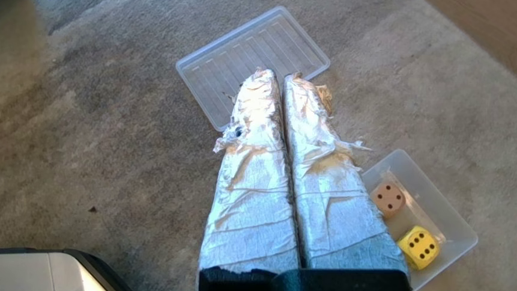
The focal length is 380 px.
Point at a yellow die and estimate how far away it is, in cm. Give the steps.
Position in the image: (418, 246)
Endpoints: (407, 233), (431, 262)
Size in the image = √((431 - 407)² + (262 - 233)²) = 38 px
Actual size ≈ 5.5 cm
Depth = focal length × actual size / size in the image = 380 × 5.5 / 38 = 55.0 cm
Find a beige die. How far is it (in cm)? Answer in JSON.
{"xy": [388, 199], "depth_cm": 62.0}
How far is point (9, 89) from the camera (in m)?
0.811
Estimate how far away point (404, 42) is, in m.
0.800
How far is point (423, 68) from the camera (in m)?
0.774
